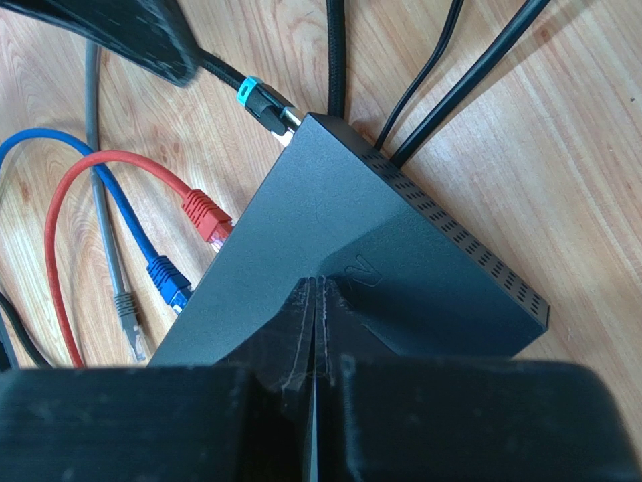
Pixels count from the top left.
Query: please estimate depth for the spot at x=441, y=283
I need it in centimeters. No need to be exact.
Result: 13 cm.
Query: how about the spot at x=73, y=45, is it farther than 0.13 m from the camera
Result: Yes.
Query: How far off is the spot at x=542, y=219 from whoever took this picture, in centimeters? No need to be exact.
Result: 14 cm.
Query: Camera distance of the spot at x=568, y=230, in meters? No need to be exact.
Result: 0.14 m.
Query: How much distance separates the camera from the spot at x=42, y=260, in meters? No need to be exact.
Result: 0.32 m.
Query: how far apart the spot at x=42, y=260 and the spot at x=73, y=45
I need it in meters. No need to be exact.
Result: 0.16 m.
